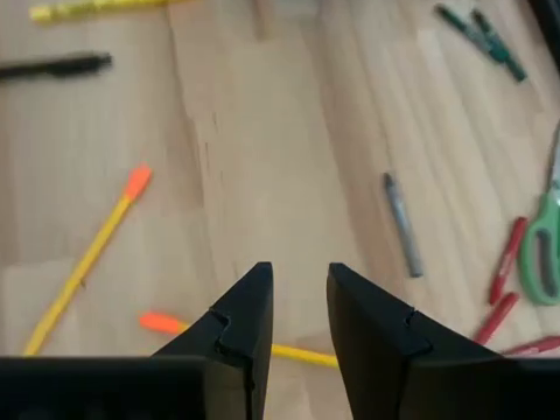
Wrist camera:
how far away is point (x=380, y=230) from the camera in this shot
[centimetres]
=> 30.4 cm
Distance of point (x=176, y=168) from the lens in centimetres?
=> 27.8 cm
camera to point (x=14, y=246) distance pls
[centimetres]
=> 23.8 cm
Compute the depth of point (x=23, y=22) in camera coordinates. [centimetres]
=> 28.0 cm
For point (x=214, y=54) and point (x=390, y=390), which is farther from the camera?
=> point (x=214, y=54)
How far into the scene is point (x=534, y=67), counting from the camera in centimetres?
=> 39.9 cm
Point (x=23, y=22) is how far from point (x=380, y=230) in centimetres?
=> 31.8 cm
